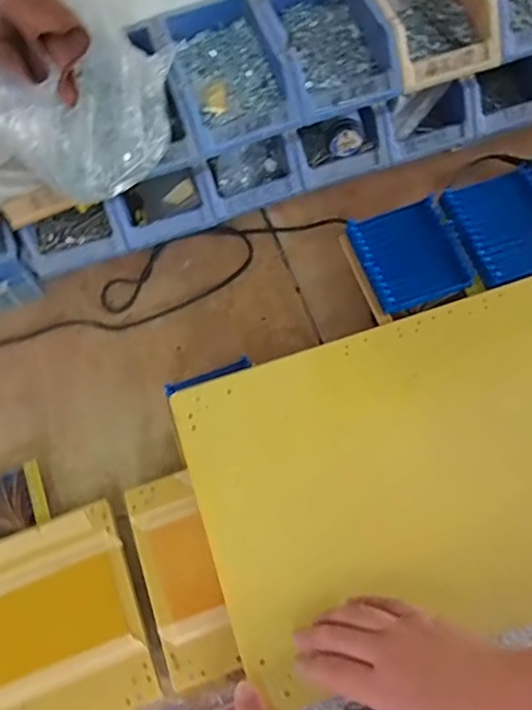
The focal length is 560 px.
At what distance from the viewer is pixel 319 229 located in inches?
30.45

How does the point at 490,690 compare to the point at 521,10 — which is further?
the point at 521,10

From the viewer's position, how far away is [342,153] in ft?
2.513

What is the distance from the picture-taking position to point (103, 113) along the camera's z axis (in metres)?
0.596

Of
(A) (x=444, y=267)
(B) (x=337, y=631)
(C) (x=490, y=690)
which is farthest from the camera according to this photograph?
(A) (x=444, y=267)

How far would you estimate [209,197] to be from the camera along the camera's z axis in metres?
0.745

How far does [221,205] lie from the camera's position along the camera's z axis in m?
0.747

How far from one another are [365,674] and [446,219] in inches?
18.77

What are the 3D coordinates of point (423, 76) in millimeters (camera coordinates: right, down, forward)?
(185, -327, 685)

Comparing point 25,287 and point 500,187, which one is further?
point 25,287

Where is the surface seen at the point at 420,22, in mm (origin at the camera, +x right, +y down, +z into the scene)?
(191, -409, 721)

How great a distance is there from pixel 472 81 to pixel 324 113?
0.234m

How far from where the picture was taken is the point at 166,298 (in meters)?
0.749

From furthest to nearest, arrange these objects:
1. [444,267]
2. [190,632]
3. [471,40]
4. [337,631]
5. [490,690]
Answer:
[471,40] → [444,267] → [190,632] → [337,631] → [490,690]

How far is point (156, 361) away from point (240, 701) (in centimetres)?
40.1

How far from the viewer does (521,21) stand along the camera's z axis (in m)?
0.700

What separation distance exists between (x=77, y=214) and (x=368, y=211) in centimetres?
40.6

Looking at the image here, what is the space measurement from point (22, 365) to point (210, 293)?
0.260 metres

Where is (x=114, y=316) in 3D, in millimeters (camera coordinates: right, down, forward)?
(-200, -50, 737)

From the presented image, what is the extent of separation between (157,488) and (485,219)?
0.461 meters

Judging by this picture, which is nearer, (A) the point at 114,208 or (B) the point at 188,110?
(B) the point at 188,110

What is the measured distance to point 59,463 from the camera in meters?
0.652

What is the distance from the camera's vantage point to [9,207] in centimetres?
64.1
